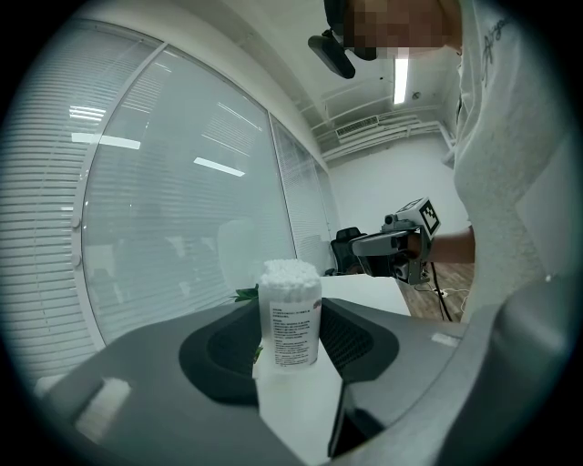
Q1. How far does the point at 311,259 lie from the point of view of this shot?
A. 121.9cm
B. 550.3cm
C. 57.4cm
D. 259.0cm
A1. A.

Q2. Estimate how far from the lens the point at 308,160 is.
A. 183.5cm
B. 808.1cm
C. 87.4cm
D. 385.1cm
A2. A.

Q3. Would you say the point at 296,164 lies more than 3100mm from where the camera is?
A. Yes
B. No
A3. B.

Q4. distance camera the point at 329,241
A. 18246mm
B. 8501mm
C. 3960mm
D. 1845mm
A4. D.

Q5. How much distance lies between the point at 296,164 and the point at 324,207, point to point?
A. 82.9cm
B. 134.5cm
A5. A.

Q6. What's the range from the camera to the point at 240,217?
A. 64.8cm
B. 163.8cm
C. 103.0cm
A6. A.

